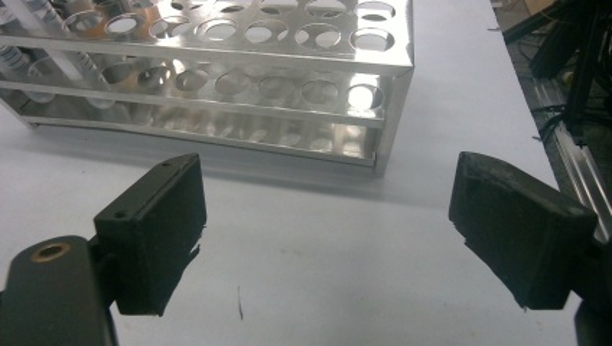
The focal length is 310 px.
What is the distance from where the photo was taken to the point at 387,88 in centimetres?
13.8

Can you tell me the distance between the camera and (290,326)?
0.136 m

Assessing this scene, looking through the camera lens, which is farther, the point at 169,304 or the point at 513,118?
the point at 513,118

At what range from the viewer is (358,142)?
6.77 inches

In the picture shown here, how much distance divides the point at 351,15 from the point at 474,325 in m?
0.147

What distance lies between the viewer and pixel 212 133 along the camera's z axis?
181 millimetres

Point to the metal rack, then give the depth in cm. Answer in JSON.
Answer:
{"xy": [217, 92], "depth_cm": 15.5}

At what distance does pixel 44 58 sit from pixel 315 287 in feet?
0.659

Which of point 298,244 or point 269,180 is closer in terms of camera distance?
point 298,244

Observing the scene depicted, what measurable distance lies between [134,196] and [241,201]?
10.4 centimetres

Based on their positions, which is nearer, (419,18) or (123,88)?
(123,88)

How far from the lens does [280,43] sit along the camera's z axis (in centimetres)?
13.4

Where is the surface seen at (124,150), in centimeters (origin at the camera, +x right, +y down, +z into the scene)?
(-11.7, -1.4, 20.1)

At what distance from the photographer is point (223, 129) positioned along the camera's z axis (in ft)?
0.591

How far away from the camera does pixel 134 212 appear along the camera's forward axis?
0.218ft

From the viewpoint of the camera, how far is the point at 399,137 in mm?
199

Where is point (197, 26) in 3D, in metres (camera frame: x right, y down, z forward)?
(-0.050, -0.067, 0.143)

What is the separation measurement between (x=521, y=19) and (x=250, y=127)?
1.833 m
